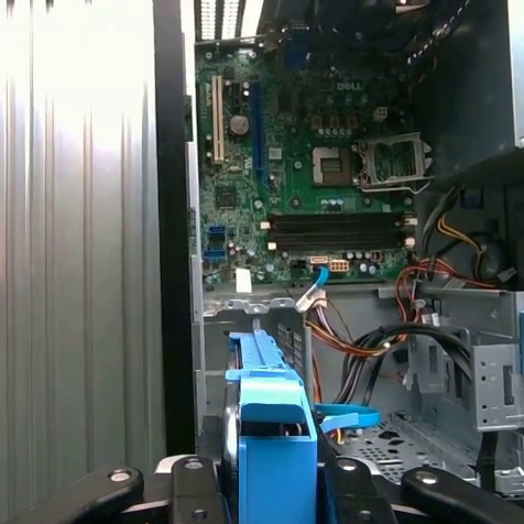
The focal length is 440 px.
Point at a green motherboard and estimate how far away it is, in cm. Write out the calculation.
Position in the image: (312, 153)
Opposite edges: (311, 58), (314, 275)
Span in pixels = √((314 - 311)² + (275 - 58)²) = 217 px
Physical span ≈ 22.8 cm
Depth = focal length × physical span / span in pixels = 440 × 22.8 / 217 = 46.2 cm
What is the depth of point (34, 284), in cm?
45.2
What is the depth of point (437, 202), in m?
0.47
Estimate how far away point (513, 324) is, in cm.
31.4
